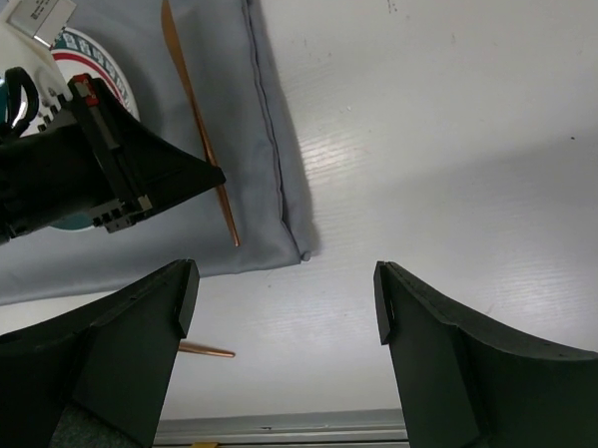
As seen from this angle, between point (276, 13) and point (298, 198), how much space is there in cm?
15.4

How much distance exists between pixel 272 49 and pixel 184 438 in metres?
0.43

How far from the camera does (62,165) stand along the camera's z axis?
234 millimetres

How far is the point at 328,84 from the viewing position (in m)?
0.32

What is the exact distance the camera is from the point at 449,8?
0.924 feet

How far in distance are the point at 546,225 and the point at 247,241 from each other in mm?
243

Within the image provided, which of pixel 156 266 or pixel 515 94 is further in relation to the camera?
pixel 156 266

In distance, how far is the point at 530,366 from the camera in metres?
0.05

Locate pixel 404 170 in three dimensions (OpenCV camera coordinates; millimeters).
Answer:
(85, -43, 315)

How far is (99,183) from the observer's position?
25.0 cm

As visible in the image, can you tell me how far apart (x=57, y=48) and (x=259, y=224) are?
26.5 centimetres

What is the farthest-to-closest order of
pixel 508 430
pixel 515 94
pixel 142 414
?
1. pixel 515 94
2. pixel 142 414
3. pixel 508 430

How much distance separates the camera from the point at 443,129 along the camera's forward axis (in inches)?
11.80

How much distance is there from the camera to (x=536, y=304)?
0.31 metres

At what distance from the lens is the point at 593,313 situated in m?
0.29

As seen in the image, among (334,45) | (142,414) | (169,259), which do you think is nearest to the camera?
(142,414)

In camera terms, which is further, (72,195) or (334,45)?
(334,45)

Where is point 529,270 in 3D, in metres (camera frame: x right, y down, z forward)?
(0.179, 0.036, 0.302)

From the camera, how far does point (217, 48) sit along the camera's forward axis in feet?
1.09

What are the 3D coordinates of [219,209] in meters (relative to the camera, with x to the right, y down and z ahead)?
(-0.074, -0.014, 0.366)

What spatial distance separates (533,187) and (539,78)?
0.08 meters

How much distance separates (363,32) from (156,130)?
20.9 centimetres
